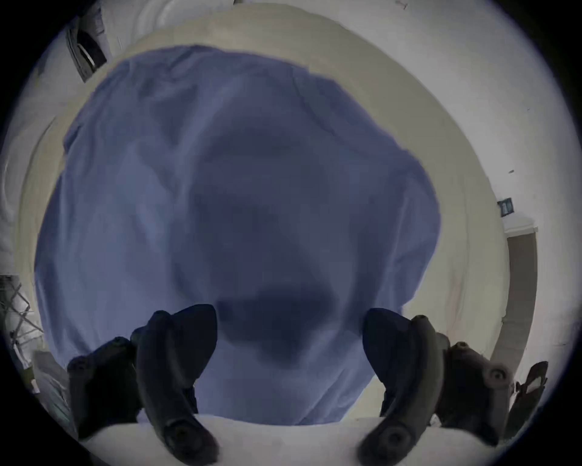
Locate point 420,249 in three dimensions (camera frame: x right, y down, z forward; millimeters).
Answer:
(140, 17, 153)

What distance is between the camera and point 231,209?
4.74 inches

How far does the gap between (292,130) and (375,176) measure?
8.7 cm

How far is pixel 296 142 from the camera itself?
13.1cm

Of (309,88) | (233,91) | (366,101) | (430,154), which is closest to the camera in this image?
(233,91)

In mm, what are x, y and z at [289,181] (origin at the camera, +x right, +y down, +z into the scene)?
(-1, -40, 130)

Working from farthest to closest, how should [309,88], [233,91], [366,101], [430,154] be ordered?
[430,154]
[366,101]
[309,88]
[233,91]

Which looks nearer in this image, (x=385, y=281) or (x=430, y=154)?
(x=385, y=281)

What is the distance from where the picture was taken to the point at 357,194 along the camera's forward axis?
142 millimetres

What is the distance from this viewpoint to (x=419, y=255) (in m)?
0.152

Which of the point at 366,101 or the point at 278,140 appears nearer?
the point at 278,140

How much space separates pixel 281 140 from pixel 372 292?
148 millimetres

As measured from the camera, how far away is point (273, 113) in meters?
0.126

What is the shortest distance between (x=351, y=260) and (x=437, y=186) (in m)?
0.192

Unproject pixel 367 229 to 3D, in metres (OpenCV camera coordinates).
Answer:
(0.066, -0.004, 0.141)

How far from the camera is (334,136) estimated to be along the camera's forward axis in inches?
5.46

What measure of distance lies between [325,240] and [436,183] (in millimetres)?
208

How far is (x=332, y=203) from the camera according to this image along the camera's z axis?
0.136 metres

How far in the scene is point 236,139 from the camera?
0.121 metres

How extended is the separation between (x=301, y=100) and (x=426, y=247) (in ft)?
0.662

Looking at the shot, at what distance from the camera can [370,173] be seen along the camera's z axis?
14.6 centimetres

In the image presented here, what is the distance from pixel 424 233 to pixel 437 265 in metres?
0.051

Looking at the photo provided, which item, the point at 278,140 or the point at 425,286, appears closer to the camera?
the point at 278,140
